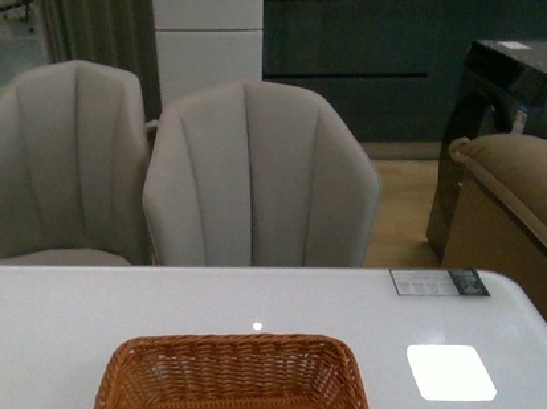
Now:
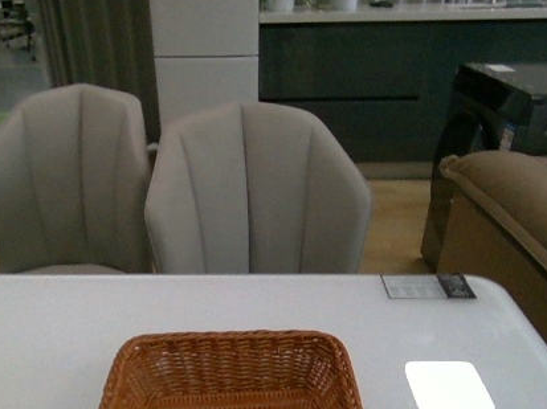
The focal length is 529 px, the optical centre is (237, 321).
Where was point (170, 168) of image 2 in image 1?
[169, 152]
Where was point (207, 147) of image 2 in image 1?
[208, 130]
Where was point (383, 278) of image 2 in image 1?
[392, 273]
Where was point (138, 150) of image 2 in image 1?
[137, 131]
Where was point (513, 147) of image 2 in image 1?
[526, 130]
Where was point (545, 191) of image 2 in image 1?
out of view
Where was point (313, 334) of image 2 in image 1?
[319, 338]
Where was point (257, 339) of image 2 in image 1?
[260, 343]
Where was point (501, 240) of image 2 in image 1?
[512, 228]
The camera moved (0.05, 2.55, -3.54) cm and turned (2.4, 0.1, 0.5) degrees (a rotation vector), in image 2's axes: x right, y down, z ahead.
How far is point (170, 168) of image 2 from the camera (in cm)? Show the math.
In image 1: (169, 152)
Lens distortion: small
Corrected for the turn = (169, 152) rotated by (-2.4, -0.1, -0.5) degrees = (168, 177)
Parallax in y = 177 - 168 = 9 px, too small to triangulate
Estimated depth ≈ 103.9 cm
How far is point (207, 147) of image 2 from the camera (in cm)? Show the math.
In image 1: (208, 130)
Lens distortion: small
Corrected for the turn = (208, 130) rotated by (-2.4, -0.1, -0.5) degrees = (206, 155)
Parallax in y = 155 - 147 = 8 px, too small to triangulate
Estimated depth ≈ 106.8 cm
